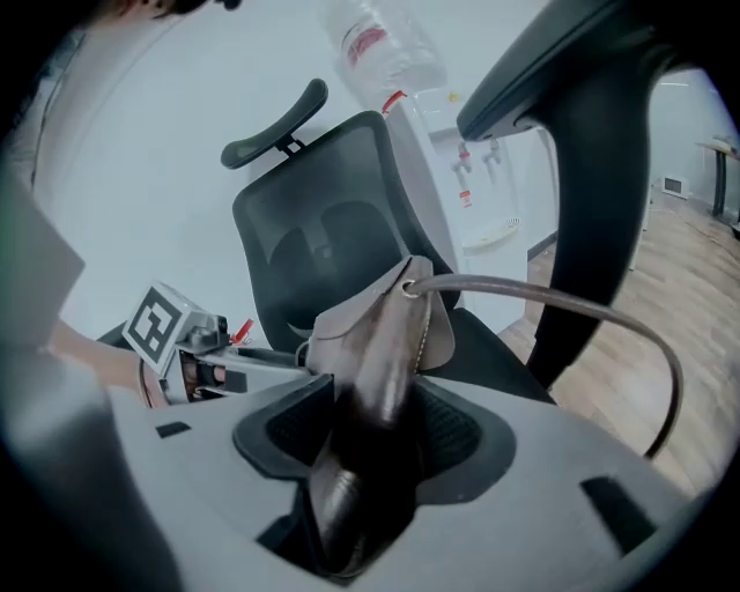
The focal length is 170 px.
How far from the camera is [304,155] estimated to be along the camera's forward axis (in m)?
0.406

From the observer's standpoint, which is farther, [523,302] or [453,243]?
[523,302]

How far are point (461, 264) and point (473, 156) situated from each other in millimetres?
282

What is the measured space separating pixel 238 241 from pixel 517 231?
0.927 meters

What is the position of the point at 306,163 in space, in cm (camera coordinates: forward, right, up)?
(39.8, -17.7, 34.7)

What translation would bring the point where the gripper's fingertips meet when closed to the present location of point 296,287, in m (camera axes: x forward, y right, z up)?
(0.281, -0.168, 0.061)

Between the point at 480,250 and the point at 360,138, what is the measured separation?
437mm

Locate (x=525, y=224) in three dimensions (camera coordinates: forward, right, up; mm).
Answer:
(429, 489, 210)

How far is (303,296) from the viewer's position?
15.19 inches

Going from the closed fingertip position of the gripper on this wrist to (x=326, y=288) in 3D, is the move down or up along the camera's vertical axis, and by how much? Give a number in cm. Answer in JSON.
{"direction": "up", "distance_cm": 5.8}

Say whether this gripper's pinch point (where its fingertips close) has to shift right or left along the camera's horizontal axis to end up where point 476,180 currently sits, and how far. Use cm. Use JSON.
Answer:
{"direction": "right", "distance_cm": 27.7}

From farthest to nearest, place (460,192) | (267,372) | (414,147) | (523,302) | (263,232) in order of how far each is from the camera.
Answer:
(523,302) → (263,232) → (460,192) → (414,147) → (267,372)

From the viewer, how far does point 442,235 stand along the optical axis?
1.390ft

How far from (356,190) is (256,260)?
0.319 meters

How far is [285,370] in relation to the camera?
0.142m

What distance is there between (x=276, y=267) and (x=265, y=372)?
0.329 metres

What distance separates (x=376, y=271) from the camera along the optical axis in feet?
1.147

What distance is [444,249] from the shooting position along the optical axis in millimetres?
446

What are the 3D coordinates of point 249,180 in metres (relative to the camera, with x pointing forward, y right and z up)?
(0.465, -0.419, 0.376)

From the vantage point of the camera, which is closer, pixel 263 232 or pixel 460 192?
pixel 460 192

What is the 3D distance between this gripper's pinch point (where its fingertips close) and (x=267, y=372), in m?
0.092

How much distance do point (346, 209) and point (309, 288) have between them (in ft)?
0.635

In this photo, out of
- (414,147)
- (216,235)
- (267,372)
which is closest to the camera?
(267,372)

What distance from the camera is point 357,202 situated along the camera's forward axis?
355 mm

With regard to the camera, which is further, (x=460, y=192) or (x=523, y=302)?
(x=523, y=302)

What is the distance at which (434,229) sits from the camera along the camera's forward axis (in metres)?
0.425

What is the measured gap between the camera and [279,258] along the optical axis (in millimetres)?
399
